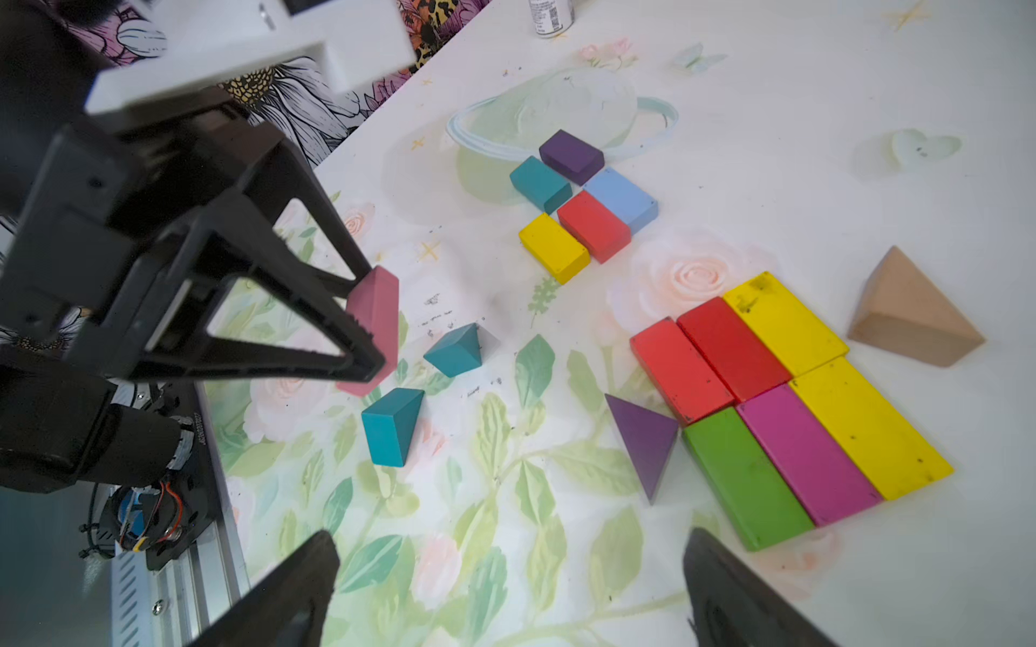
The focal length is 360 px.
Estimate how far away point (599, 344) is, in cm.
25.3
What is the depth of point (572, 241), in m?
0.28
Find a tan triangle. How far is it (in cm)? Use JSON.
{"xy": [908, 319], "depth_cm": 17.4}
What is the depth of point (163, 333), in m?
0.12
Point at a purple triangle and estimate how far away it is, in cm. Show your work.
Pixel: (644, 442)
Edge pixels: (626, 448), (679, 426)
Apparent span = sqrt((679 - 626)^2 + (448 - 426)^2) = 57 px
Actual span: about 2.9 cm
Depth = focal length * actual span / apparent span = 360 * 2.9 / 57 = 18.3 cm
